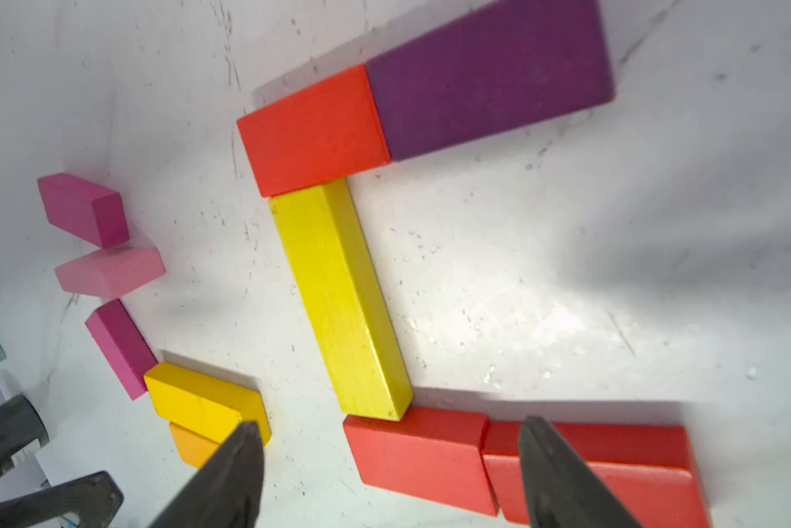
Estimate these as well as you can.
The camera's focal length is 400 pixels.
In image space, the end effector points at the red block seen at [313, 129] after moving up.
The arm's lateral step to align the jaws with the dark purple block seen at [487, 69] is 0.9 in to the right.
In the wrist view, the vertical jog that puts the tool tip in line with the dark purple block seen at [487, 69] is 2.9 in up.
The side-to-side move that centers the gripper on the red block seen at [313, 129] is 1.0 in to the left.
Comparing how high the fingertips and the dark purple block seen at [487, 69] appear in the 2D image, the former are lower.
